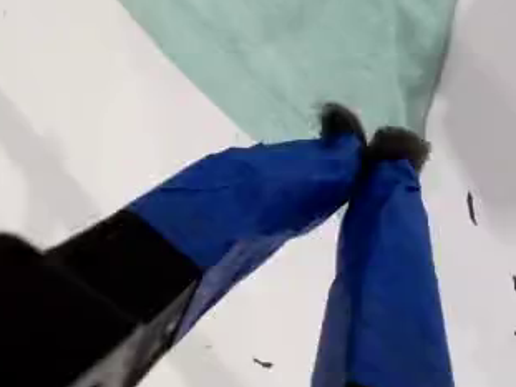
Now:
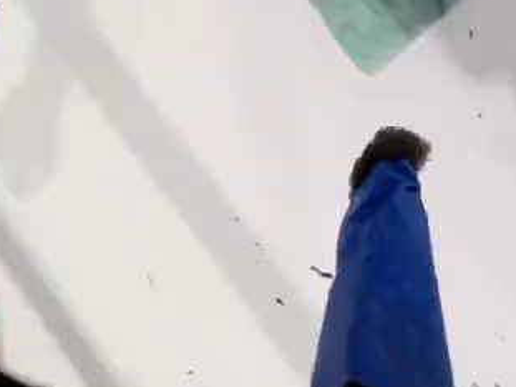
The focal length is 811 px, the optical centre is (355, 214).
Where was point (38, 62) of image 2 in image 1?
[30, 215]
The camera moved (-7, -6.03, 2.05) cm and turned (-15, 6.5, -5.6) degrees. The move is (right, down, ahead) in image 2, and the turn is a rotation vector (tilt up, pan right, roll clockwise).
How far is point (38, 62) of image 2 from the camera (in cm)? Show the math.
In image 1: (30, 215)
Lens distortion: small
With the camera's turn undone = (30, 215) rotated by (15, -6.5, 5.6) degrees = (-87, -49)
Disparity in x = -87 − 38 = -125 px
Pixels from centre = -87 − 355 = -442 px
Depth = (focal length × move right − pixels from centre × move ahead) ÷ disparity = (811 × (-7) − (-442) × 2.05) ÷ (-125) = (-5677 − (-906.1)) ÷ (-125) = -4770.9 ÷ (-125) = 38.2 cm
